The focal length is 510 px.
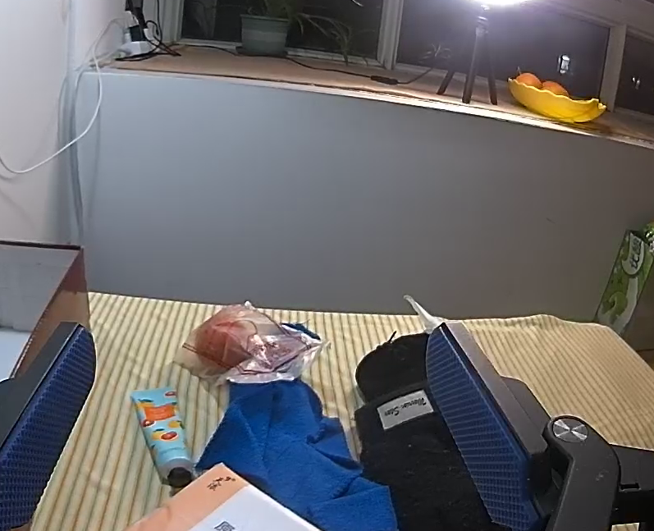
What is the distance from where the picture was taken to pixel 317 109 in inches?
30.70

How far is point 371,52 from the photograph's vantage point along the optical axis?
1.421 metres

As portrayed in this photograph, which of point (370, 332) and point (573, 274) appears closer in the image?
point (370, 332)

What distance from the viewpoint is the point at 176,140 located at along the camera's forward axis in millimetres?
782

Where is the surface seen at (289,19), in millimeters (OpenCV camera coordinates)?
(-93, -676, 1274)

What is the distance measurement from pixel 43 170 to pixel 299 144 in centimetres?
41.3

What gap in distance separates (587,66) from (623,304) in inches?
39.74

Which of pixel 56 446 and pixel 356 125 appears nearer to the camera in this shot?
pixel 56 446

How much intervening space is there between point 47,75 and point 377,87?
58.2 cm

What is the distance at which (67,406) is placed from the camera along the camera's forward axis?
9.5cm

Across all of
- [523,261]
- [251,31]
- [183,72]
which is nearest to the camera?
[183,72]

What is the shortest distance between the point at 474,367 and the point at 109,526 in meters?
0.289

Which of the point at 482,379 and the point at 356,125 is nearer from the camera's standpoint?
the point at 482,379

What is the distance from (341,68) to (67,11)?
2.275 feet

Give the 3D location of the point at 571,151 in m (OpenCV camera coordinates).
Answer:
(0.468, -0.196, 0.858)

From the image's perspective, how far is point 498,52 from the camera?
1477 millimetres

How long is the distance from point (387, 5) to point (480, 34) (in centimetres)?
61.0

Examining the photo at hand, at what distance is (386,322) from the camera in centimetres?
55.6

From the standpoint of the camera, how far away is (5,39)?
475 millimetres

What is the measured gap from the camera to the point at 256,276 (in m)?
0.909

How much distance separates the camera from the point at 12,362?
0.385 metres

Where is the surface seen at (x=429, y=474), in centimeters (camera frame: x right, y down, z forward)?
(7.1, 14.1, 31.4)

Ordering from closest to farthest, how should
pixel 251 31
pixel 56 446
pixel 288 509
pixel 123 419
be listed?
pixel 56 446 → pixel 288 509 → pixel 123 419 → pixel 251 31
